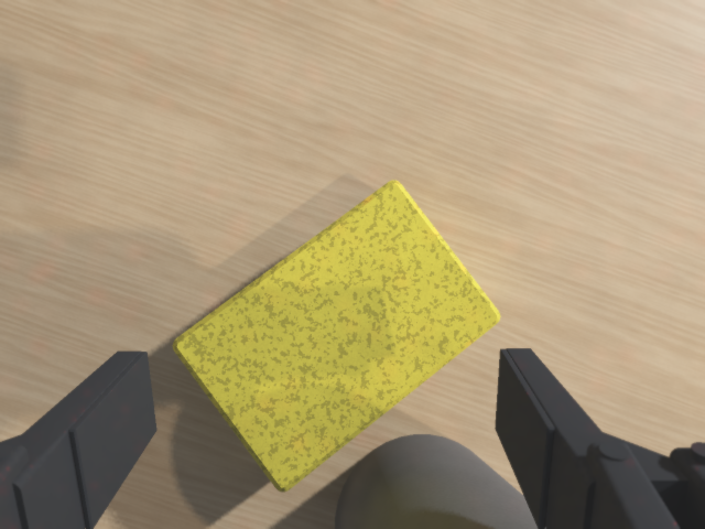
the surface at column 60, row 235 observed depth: 8.5 inches
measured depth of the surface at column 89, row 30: 8.8 inches
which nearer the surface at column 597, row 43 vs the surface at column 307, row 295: the surface at column 307, row 295
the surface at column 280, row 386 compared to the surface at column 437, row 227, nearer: the surface at column 280, row 386
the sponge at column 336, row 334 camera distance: 7.4 inches
